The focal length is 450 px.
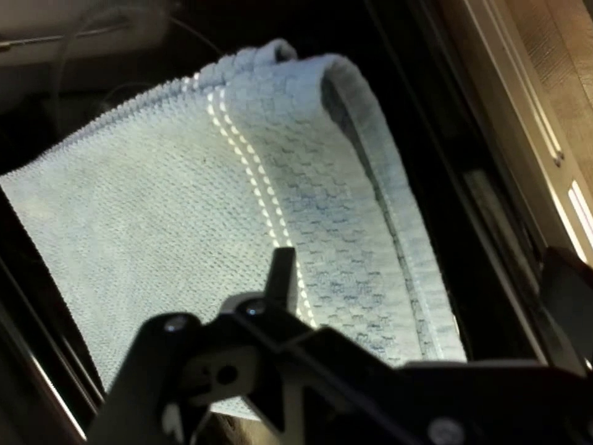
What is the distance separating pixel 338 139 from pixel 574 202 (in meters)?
0.134

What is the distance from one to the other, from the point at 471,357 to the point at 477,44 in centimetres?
14.2

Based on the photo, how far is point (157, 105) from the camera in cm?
23.7

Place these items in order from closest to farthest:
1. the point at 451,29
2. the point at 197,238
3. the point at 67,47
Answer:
the point at 451,29
the point at 197,238
the point at 67,47

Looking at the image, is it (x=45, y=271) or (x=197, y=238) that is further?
(x=45, y=271)

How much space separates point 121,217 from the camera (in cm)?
31.2

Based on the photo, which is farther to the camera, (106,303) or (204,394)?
(106,303)

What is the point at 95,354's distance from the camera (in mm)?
417

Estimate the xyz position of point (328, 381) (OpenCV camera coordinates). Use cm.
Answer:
(0.6, 3.0, 8.4)

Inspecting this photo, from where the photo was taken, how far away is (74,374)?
0.555 meters

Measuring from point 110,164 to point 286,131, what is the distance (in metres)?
0.149

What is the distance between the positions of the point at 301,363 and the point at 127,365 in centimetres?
3.7

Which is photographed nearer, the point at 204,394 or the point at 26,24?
the point at 204,394

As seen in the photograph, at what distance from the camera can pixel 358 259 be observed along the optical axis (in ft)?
0.672

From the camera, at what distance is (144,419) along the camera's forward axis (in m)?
0.083

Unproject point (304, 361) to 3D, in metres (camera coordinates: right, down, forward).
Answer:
(0.002, 0.027, 0.090)

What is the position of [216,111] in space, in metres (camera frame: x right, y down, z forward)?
(-0.036, -0.051, 0.211)

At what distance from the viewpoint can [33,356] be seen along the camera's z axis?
21.37 inches

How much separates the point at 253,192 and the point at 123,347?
0.776ft

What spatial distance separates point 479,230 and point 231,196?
0.124m

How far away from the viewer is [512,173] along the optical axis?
0.170 meters

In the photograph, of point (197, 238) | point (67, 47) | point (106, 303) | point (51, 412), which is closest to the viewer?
point (197, 238)

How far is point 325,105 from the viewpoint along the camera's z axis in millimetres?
179
